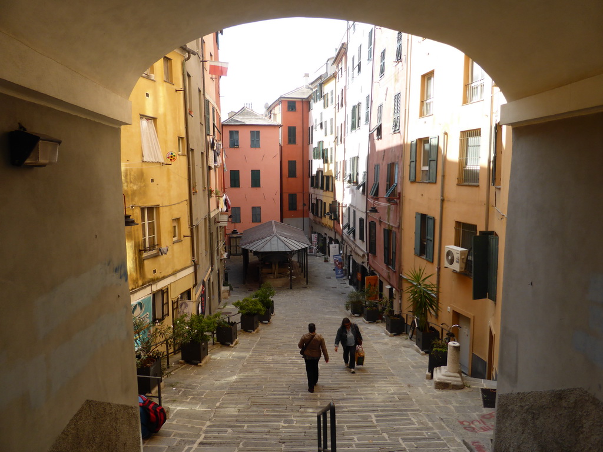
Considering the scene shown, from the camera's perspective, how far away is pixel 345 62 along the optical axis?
34.0 metres

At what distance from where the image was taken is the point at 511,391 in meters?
5.33

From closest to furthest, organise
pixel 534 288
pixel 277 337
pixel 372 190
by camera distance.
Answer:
pixel 534 288
pixel 277 337
pixel 372 190

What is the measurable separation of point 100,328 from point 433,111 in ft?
45.5

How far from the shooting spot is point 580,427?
13.8 ft

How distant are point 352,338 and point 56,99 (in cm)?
857

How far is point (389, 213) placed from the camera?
20812 millimetres

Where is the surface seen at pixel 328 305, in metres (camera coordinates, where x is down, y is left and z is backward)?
(4.10, -1.41, -23.72)

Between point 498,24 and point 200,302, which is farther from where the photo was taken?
point 200,302

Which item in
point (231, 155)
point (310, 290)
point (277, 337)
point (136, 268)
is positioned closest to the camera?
point (136, 268)

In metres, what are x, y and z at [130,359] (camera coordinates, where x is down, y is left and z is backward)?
(1.58, 2.02, -5.46)

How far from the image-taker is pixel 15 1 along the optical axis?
2881mm

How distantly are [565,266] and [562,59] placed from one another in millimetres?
1926

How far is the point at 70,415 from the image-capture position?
155 inches

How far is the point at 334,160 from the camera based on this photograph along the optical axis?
38.5m

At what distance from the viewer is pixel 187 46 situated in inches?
669

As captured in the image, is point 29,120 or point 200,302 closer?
point 29,120

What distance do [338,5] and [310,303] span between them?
68.4 feet

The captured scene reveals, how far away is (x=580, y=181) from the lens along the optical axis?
4.23 m

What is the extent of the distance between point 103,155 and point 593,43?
455 centimetres

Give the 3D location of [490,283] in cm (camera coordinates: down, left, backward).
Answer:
(139, -457, -1115)

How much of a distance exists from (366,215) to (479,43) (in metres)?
21.1

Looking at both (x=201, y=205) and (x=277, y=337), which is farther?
(x=201, y=205)
